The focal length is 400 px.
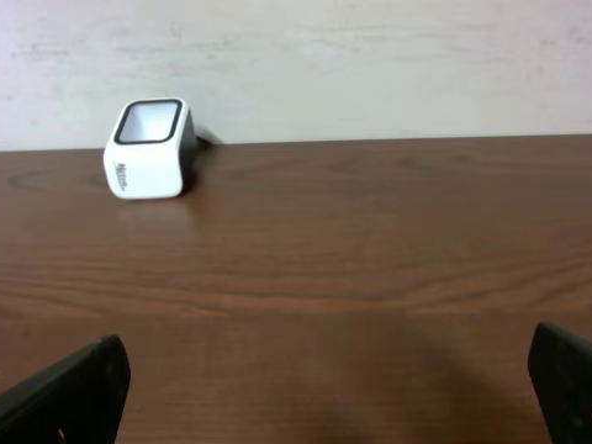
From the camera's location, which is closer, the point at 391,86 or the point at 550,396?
the point at 550,396

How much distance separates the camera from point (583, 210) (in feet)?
1.340

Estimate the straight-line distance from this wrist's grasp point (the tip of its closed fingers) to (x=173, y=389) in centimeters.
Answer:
21.3

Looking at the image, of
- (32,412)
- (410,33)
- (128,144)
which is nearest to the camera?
(32,412)

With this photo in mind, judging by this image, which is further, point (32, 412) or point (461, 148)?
point (461, 148)

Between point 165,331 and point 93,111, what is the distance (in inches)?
16.75

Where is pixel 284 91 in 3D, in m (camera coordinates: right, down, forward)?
(-0.016, -0.183, 0.563)

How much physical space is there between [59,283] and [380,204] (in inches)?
12.81

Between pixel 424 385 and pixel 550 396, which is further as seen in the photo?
pixel 424 385

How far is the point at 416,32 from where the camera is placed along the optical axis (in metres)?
0.506

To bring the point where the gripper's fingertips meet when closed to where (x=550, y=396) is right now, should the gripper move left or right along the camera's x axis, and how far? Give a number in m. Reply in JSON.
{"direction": "right", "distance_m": 0.051}

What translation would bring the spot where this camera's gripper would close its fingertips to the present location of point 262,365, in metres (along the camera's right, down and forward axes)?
(-0.029, 0.066, 0.188)

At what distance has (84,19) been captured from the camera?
531mm

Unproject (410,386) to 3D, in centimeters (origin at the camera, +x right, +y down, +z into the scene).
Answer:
(7.5, 10.8, 25.8)

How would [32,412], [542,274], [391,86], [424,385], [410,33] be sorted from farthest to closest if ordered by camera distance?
[391,86] → [410,33] → [542,274] → [424,385] → [32,412]

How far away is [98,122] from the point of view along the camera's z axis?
61.1cm

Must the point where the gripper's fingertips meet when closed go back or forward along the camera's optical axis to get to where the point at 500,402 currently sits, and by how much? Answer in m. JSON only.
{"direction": "forward", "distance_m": 0.148}

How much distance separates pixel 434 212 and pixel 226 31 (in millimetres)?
353

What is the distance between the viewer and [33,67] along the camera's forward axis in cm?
57.2

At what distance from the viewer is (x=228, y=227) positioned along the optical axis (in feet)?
1.409

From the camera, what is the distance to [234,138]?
1.992 ft

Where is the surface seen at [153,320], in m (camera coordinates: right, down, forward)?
(-0.113, 0.078, 0.327)

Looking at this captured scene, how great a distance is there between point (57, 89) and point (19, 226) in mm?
235

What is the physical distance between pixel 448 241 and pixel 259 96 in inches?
13.25

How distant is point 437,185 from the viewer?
471 millimetres

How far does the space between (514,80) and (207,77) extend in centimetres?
42.3

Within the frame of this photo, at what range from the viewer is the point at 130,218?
1.502ft
